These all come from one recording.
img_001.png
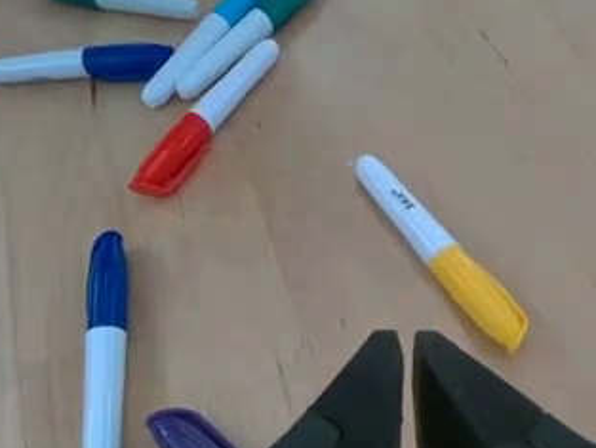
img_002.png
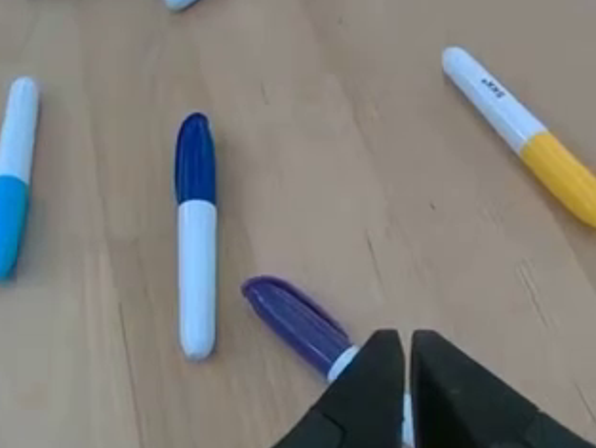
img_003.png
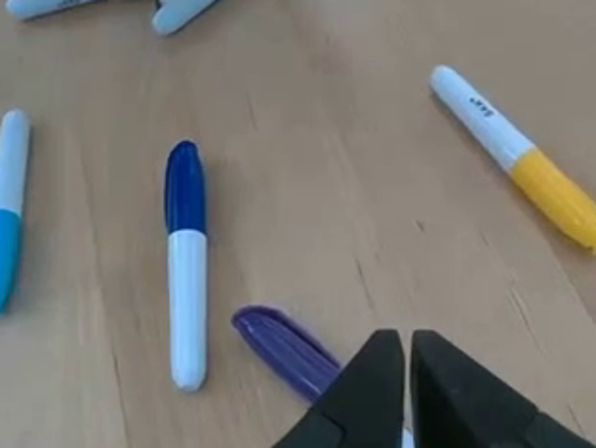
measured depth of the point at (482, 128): 205mm
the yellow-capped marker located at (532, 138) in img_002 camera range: 196mm
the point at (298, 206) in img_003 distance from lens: 214mm
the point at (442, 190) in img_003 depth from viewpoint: 206mm
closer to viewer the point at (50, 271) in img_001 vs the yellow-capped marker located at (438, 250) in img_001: The yellow-capped marker located at (438, 250) in img_001
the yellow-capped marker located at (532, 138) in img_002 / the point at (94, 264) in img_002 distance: 151mm
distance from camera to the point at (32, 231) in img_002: 225mm
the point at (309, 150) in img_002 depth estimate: 223mm
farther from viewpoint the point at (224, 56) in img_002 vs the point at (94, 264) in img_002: The point at (224, 56) in img_002
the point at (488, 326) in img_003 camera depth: 179mm
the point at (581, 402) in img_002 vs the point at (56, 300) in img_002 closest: The point at (581, 402) in img_002
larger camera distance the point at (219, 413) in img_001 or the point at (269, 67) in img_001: The point at (269, 67) in img_001
